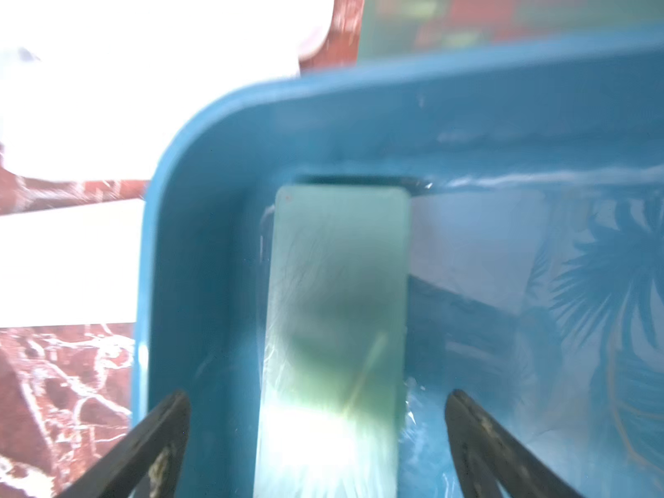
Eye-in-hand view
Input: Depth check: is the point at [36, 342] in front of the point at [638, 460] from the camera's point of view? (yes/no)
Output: No.
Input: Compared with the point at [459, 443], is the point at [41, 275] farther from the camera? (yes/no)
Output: Yes.
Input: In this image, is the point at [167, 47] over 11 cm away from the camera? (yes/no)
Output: Yes.
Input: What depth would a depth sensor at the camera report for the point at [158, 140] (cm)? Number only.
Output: 16.9
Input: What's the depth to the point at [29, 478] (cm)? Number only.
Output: 18.6
